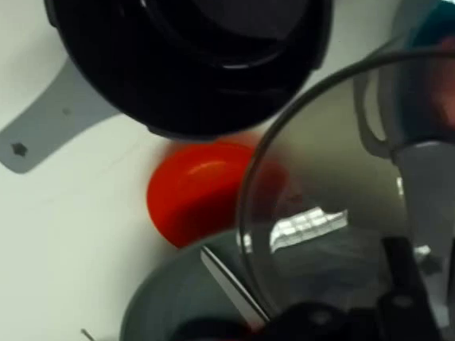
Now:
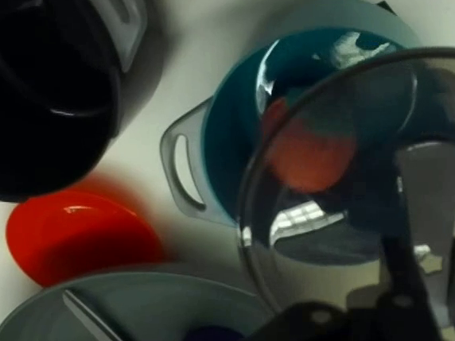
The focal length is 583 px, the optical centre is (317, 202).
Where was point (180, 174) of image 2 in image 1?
[362, 113]
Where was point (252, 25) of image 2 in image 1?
out of view
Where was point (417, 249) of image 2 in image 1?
moved
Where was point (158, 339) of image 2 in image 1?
hidden
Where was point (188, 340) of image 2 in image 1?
hidden
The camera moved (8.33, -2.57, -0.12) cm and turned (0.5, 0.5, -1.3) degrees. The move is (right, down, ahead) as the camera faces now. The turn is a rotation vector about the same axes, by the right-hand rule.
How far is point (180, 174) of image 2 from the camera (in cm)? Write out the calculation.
Match in image 1: (362, 113)
Lens distortion: small
Without the rotation = (362, 113) rotated by (-0.5, -0.5, 1.3) degrees = (359, 119)
Disparity in x = 359 - 180 = 179 px
Pixels from centre = 359 - 317 = 42 px
Depth = (focal length · move right - pixels from centre · move ahead) / disparity = (583 · 8.33 - 42 · (-0.12)) / 179 = (4856.39 - (-5.04)) / 179 = 4861.43 / 179 = 27.2 cm
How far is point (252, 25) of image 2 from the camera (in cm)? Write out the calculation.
Match in image 1: out of view, so can't triangulate
Depth ≈ 30.8 cm
